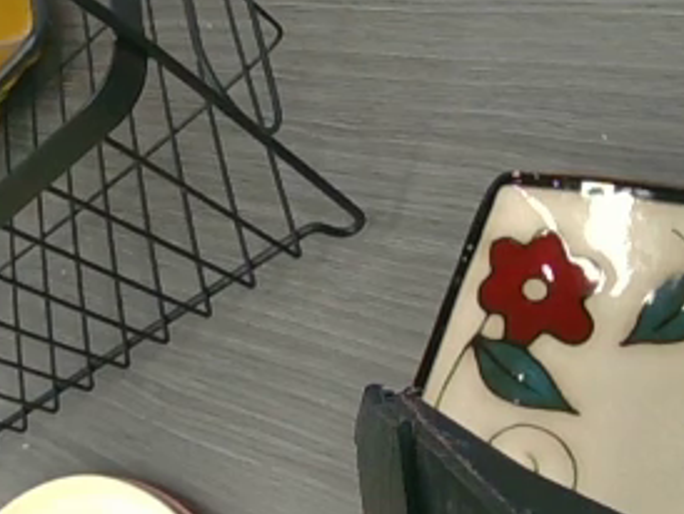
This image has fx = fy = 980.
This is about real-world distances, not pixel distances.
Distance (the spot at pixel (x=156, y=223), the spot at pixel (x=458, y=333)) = 21.6cm
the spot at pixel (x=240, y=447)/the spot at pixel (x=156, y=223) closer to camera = The spot at pixel (x=240, y=447)
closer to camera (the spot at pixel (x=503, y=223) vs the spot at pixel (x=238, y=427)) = The spot at pixel (x=503, y=223)
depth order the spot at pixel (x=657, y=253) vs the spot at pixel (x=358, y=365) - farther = The spot at pixel (x=358, y=365)
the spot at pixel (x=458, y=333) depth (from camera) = 35.5cm
